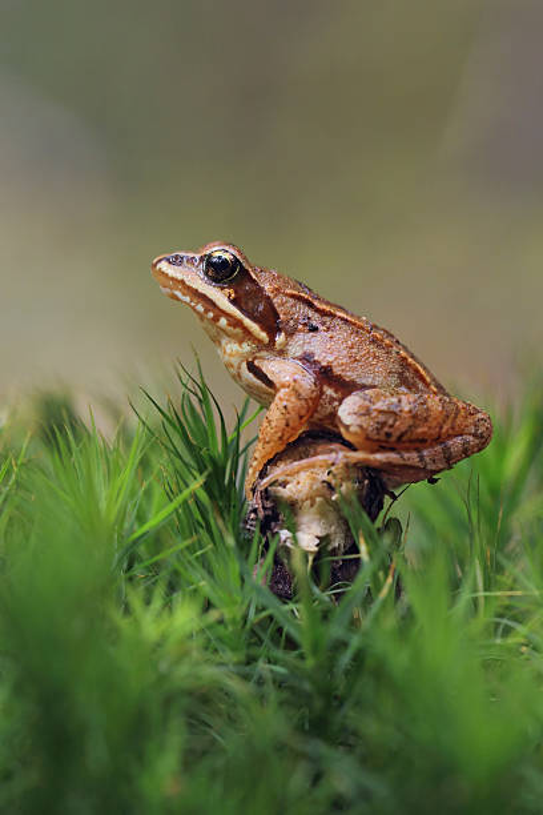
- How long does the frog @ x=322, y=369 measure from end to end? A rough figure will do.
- 2 inches
